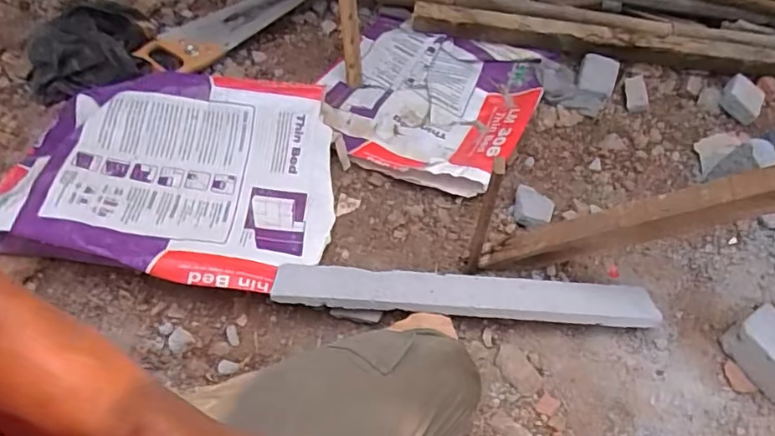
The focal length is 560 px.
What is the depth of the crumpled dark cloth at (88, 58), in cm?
106.7
